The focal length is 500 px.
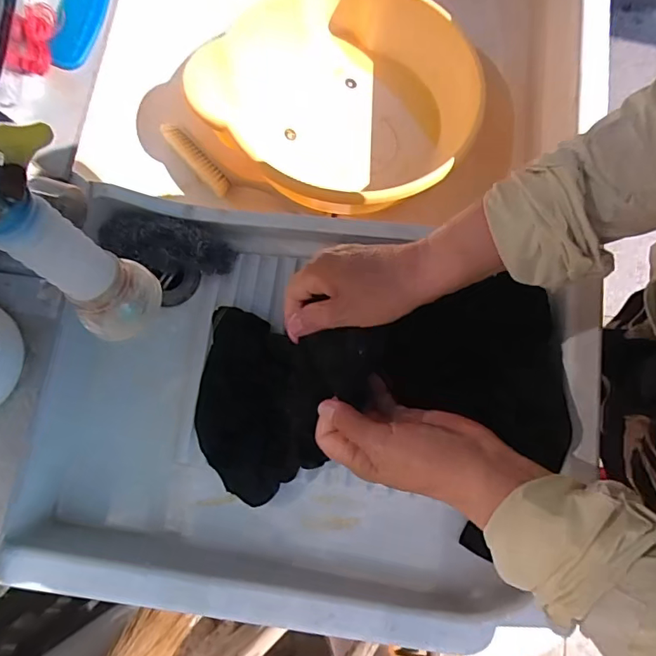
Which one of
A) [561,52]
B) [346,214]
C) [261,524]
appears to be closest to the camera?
[261,524]

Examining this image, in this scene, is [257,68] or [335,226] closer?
[335,226]

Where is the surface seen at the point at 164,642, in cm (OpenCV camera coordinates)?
(-16.7, 32.1, 50.9)

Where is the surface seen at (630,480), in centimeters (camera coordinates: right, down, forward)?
(39.0, 19.7, 64.4)

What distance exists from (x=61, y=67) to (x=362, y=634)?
558 millimetres

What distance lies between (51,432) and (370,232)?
1.192 feet

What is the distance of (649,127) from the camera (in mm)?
269

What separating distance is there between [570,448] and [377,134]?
0.47 meters

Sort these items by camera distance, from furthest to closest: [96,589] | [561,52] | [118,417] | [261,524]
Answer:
1. [561,52]
2. [118,417]
3. [261,524]
4. [96,589]

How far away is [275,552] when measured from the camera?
0.44m

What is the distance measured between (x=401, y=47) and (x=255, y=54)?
0.672ft

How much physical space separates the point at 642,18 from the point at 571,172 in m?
1.81

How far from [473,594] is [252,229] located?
1.253 feet

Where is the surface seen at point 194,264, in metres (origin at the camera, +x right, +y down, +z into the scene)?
(-0.131, -0.062, 0.488)

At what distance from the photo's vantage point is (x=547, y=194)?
0.29 meters

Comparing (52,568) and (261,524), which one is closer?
(52,568)

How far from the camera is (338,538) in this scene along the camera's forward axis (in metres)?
0.44

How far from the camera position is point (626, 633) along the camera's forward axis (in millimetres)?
247

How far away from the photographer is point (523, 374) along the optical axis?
1.371ft

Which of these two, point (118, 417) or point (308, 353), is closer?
point (308, 353)

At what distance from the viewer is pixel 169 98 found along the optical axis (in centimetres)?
68.0

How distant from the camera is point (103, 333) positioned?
0.28m

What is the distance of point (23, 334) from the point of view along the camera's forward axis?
39.4 centimetres
